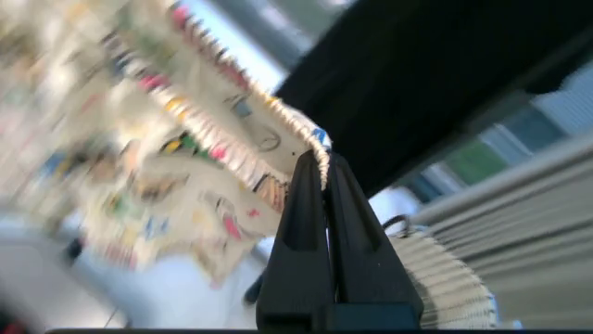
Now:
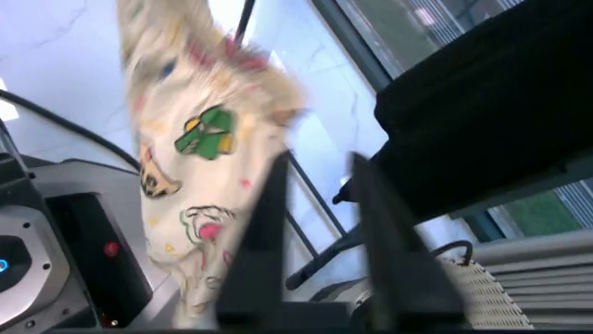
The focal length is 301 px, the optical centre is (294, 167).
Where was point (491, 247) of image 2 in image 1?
[430, 206]
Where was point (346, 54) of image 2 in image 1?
[257, 47]
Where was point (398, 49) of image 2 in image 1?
[307, 34]
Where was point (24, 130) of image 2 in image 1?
out of view
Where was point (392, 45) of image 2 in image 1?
[300, 32]
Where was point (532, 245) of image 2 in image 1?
[463, 196]
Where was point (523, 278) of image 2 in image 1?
[462, 228]
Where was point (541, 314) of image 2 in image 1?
[482, 255]
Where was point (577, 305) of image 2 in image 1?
[507, 240]
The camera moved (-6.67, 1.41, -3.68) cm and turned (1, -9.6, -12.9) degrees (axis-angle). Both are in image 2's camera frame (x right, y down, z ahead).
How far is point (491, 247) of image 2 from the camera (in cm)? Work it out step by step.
In image 1: (430, 206)
Lens distortion: small
Without the rotation = (430, 206) rotated by (-1, 9.6, 12.9) degrees = (482, 254)
Disparity in x = 482 - 491 = -9 px, too small to triangulate
Depth ≈ 118.7 cm
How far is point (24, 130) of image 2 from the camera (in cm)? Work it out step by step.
In image 1: out of view, so can't triangulate
Depth ≈ 83.4 cm
